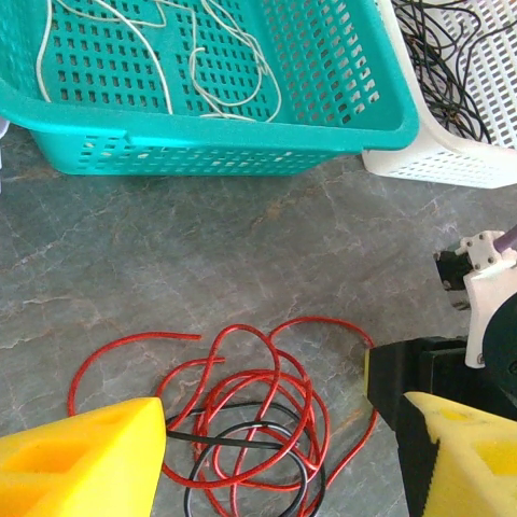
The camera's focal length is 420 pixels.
what correction lines the end effector up with the teal basket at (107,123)? horizontal and vertical
Use millimetres. Say it as you would aloud.
=> Seventy-five millimetres to the left; forty-five millimetres up
How far must the end effector move forward until its tips are level with the teal basket, in millimetres? Say it as you would aloud.
=> One hundred twenty-one millimetres
